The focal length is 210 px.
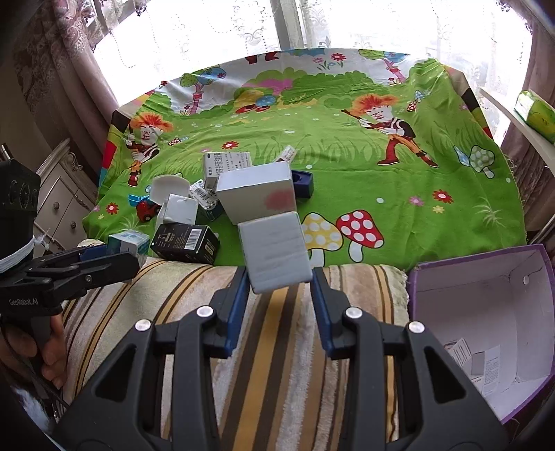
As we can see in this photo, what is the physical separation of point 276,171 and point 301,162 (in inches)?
4.55

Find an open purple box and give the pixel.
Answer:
(486, 312)

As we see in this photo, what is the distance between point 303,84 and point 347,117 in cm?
19.1

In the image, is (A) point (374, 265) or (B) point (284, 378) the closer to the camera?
(B) point (284, 378)

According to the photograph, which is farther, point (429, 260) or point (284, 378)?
point (429, 260)

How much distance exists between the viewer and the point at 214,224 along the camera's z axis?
0.963 ft

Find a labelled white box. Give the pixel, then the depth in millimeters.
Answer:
[225, 167], 280 millimeters

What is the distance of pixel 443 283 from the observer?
0.186 metres

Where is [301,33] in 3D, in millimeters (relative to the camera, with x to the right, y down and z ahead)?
(65, -564, 480)

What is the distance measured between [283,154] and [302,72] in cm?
42.3

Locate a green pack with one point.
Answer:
(536, 115)

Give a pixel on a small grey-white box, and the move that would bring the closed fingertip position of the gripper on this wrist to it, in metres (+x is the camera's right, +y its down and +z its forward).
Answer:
(274,252), offset (-0.004, -0.018, -0.018)

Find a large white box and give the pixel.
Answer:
[258, 196]

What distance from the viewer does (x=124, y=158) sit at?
17.04 inches

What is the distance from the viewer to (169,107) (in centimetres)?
52.8

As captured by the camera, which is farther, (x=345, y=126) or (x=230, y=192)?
(x=345, y=126)

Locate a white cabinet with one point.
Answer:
(62, 205)

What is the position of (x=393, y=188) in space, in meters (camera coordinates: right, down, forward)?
(0.162, -0.040, 0.274)

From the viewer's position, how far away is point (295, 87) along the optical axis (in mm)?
510

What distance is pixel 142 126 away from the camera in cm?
45.2

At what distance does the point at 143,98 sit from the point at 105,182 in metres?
0.286

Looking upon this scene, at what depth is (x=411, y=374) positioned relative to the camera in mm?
45

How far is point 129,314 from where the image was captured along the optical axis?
5.38 inches
